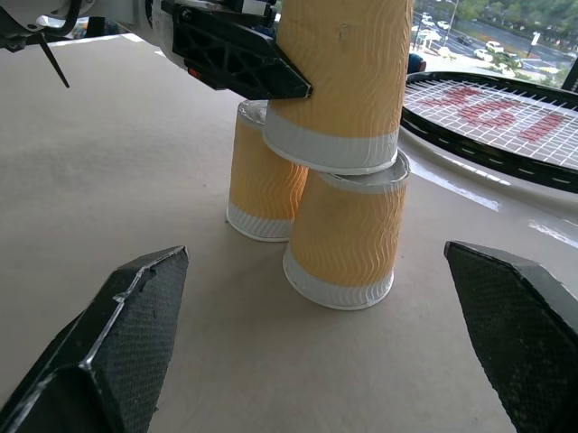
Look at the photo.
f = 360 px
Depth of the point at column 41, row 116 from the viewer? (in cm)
about 37.3 cm
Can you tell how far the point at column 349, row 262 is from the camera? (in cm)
about 19.6 cm
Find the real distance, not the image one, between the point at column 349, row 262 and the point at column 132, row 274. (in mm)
about 140 mm
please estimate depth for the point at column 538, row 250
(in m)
about 0.268 m
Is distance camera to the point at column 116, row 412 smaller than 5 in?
yes
